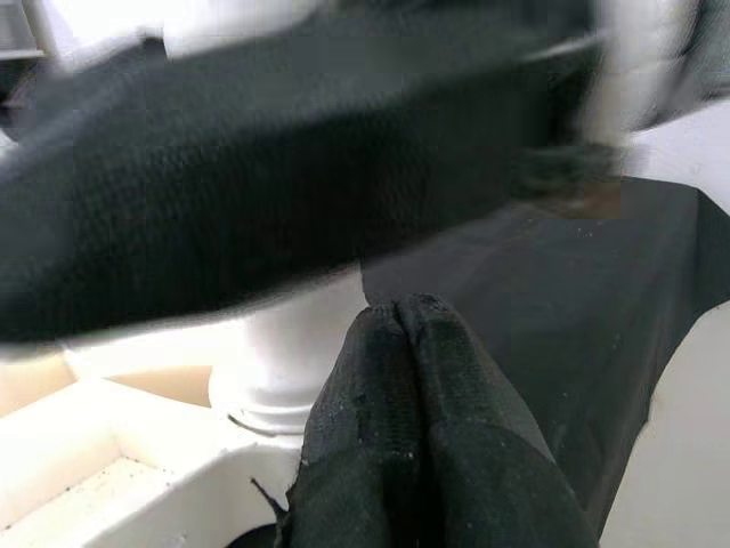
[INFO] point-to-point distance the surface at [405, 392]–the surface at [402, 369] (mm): 5
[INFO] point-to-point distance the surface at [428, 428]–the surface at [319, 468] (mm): 15
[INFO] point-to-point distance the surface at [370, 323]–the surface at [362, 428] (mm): 25
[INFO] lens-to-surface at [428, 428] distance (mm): 62
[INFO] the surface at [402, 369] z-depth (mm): 70
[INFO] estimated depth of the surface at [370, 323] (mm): 82
